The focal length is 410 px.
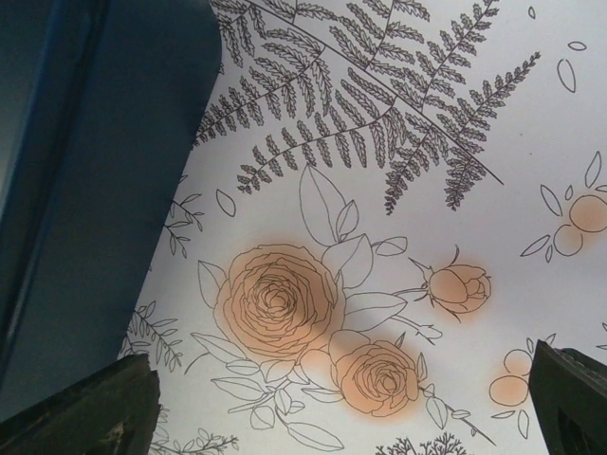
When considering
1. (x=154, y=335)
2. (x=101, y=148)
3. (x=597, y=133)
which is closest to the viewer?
(x=101, y=148)

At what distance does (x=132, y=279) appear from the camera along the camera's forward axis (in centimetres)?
12.8

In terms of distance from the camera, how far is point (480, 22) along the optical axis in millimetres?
110

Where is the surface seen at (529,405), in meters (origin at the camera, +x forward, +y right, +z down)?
(0.125, 0.074, 0.058)

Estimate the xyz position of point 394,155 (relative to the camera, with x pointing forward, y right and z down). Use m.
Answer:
(0.120, 0.027, -0.021)

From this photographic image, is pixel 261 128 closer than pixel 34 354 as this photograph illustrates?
No

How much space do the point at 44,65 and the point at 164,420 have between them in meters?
0.120

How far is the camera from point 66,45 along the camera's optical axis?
0.230 feet

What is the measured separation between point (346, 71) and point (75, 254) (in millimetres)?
84

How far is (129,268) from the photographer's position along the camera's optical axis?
4.85 inches

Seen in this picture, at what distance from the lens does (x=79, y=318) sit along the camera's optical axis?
108 mm

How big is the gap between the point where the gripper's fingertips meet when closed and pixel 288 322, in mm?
42

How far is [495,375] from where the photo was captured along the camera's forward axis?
126 mm

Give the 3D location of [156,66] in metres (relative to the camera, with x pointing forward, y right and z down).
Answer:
(0.093, -0.032, -0.035)

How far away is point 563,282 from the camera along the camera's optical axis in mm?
118

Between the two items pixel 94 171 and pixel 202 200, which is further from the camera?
pixel 202 200

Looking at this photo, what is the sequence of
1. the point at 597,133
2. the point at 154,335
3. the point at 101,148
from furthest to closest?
1. the point at 154,335
2. the point at 597,133
3. the point at 101,148

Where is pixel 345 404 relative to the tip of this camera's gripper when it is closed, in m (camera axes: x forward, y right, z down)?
(0.040, 0.003, 0.024)

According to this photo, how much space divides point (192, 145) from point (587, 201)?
12.0 centimetres

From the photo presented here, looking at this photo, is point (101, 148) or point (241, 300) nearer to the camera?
point (101, 148)

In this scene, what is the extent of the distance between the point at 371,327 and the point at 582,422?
2.53 inches

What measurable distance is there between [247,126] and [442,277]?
0.075 meters

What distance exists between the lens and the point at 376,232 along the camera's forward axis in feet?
0.407

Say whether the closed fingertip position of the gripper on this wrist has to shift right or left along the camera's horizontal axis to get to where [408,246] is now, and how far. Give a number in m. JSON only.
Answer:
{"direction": "right", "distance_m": 0.021}

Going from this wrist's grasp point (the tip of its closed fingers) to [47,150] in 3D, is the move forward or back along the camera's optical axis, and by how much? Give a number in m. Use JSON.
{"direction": "back", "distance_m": 0.019}

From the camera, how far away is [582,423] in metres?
0.074

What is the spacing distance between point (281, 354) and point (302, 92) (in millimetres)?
83
